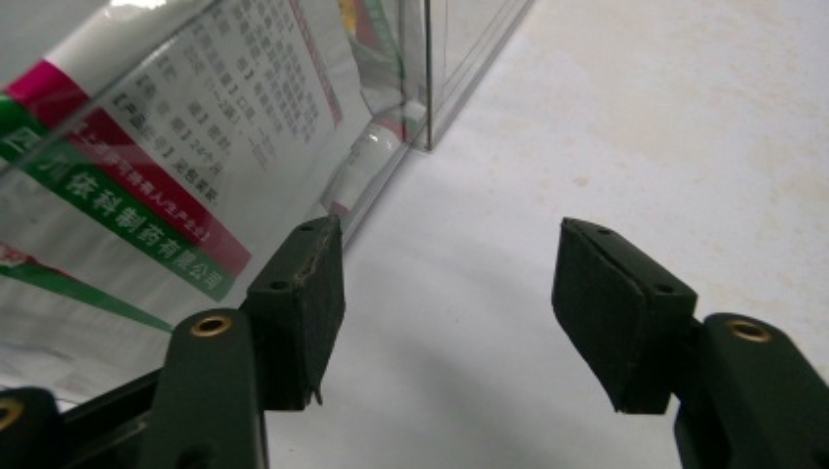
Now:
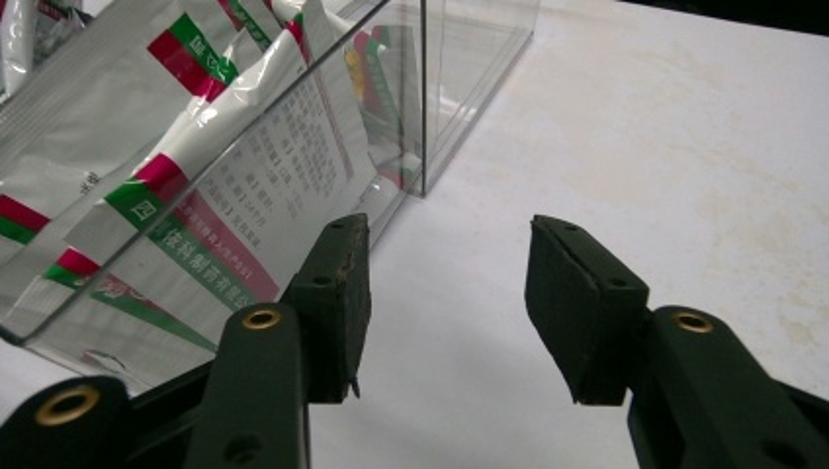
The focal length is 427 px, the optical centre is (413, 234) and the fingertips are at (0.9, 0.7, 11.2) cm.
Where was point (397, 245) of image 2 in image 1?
[400, 204]
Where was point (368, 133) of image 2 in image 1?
[361, 71]
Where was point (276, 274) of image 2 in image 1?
[245, 238]
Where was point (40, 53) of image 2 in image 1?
out of view
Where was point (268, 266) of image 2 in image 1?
[233, 227]
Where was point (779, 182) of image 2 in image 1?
out of view
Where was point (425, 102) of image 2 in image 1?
[429, 40]
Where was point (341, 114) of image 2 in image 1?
[322, 36]
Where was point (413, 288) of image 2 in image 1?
[416, 254]
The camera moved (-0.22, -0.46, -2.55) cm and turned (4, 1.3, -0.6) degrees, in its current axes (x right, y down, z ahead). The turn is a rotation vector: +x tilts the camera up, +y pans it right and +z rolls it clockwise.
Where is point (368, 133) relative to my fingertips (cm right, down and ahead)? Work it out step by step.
Match in image 1: (361, 71)
Lens distortion: small
With the camera's turn undone = (361, 71) rotated by (-4, -1.3, 0.6) degrees = (354, 103)
Shift in y = 103 - 133 = -30 px
Pixels from centre = 103 - 234 = -131 px
Depth = (focal length × move down - pixels from centre × move ahead) / shift = (427 × (-0.46) - (-131) × (-2.55)) / (-30) = (-196.42 - 334.05) / (-30) = -530.47 / (-30) = 17.7 cm
Right of the camera = (x - centre x) × depth / focal length = (368 - 413) × 17.7 / 427 = -1.9 cm
Down from the camera = (y - centre y) × depth / focal length = (133 - 234) × 17.7 / 427 = -4.2 cm
From the fingertips = (right, down, depth) - fingertips = (-1.9, -4.2, 17.7) - (0.9, 0.7, 11.2) = (-2.8, -4.9, 6.5) cm
If I closed now, would that point be between the fingertips? no
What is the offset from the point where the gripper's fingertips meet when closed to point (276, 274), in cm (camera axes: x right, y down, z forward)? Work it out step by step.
Match in image 1: (245, 238)
Lens distortion: small
With the camera's turn undone = (245, 238) rotated by (-4, -1.3, 0.6) degrees = (233, 266)
Shift in x = 233 - 276 = -43 px
Pixels from centre = 233 - 413 = -180 px
Depth = (focal length × move right - pixels from centre × move ahead) / shift = (427 × (-0.22) - (-180) × (-2.55)) / (-43) = (-93.94 - 459) / (-43) = -552.94 / (-43) = 12.9 cm
Right of the camera = (x - centre x) × depth / focal length = (276 - 413) × 12.9 / 427 = -4.1 cm
Down from the camera = (y - centre y) × depth / focal length = (274 - 234) × 12.9 / 427 = 1.2 cm
From the fingertips = (right, down, depth) - fingertips = (-4.1, 1.2, 12.9) - (0.9, 0.7, 11.2) = (-5.0, 0.5, 1.7) cm
If I closed now, would that point be between the fingertips? no
